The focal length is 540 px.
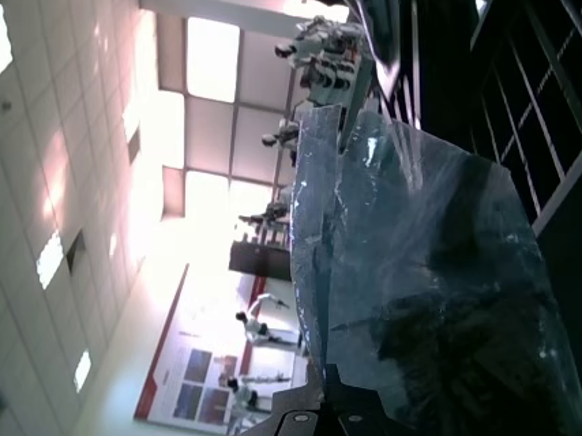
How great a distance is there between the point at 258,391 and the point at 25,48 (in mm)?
5173

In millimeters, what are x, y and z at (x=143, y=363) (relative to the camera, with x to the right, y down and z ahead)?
(-2219, 2183, 8235)

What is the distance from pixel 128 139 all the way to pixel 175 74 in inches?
54.79

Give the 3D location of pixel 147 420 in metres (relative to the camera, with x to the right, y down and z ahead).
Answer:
(-2.019, 2.852, 7.736)

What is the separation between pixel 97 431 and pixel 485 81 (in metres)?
8.280

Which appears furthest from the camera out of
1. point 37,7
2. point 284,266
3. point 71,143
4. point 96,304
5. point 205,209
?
point 205,209

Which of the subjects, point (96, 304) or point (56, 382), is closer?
point (56, 382)

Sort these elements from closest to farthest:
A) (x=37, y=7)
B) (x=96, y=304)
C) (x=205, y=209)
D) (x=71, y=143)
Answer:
(x=37, y=7) < (x=71, y=143) < (x=96, y=304) < (x=205, y=209)

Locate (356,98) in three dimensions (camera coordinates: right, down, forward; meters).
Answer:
(0.548, -0.998, 4.420)

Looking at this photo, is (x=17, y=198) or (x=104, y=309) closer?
(x=17, y=198)

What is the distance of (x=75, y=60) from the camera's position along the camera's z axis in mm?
5873

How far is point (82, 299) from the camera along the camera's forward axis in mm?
7351

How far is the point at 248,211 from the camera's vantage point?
9703mm

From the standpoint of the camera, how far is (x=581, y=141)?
419mm

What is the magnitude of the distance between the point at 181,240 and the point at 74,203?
308.7cm

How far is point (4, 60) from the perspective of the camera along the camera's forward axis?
15.132 feet

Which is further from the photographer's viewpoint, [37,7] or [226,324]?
[226,324]

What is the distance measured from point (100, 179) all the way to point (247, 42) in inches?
116.94

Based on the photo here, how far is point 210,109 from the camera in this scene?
8.826 meters

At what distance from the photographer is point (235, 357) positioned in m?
8.228

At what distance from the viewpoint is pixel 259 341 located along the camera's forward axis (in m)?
7.858

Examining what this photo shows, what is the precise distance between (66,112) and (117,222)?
2596 millimetres

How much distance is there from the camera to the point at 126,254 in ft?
28.198
